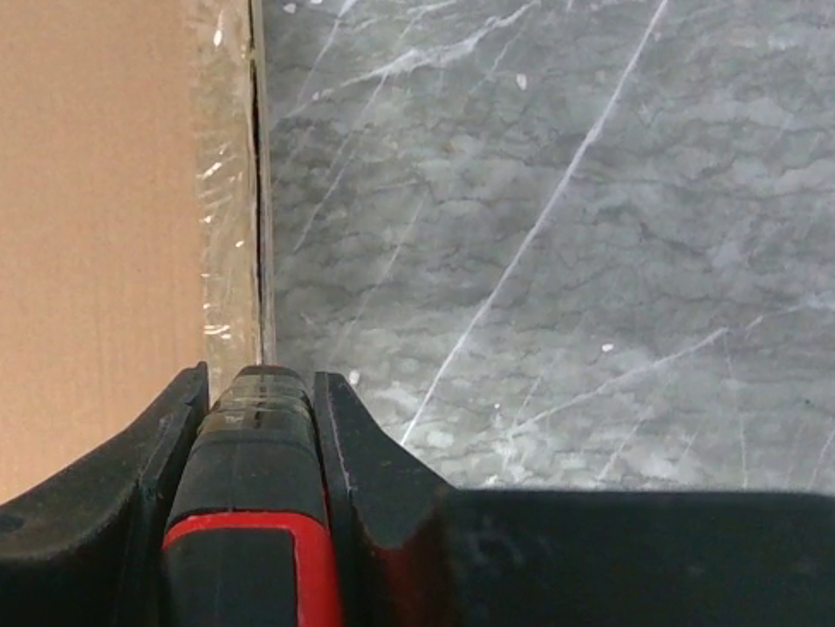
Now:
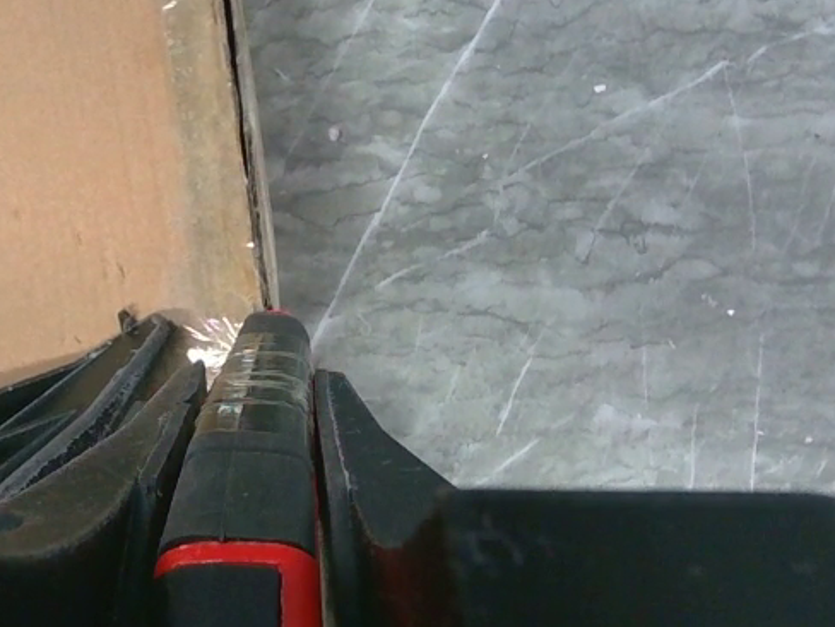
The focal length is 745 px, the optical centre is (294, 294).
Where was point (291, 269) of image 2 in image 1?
hidden
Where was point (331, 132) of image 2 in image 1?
[351, 375]
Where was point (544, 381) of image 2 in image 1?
hidden
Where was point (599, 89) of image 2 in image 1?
[607, 347]
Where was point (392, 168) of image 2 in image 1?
[408, 412]
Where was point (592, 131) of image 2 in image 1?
[599, 385]
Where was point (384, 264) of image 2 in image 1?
hidden
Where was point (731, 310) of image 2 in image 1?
hidden
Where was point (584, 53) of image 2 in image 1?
[594, 313]
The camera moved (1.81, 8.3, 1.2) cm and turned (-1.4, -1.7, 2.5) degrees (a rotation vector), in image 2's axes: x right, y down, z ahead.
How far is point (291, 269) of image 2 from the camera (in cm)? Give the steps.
Same point in image 1: hidden, so can't triangulate
Depth by eye ≈ 28.0 cm
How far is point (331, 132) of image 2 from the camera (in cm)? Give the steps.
Same point in image 1: (351, 375)
Lens distortion: small
Corrected for the turn = (351, 375) rotated by (1.4, 1.7, -2.5) degrees = (376, 354)
Disparity in y = 354 - 132 = 222 px
Pixels from centre = 354 - 294 = 60 px
Depth = (focal length · move down - pixels from centre · move ahead) / disparity = (745 · 8.3 - 60 · 1.2) / 222 = (6183.5 - 72) / 222 = 6111.5 / 222 = 27.5 cm
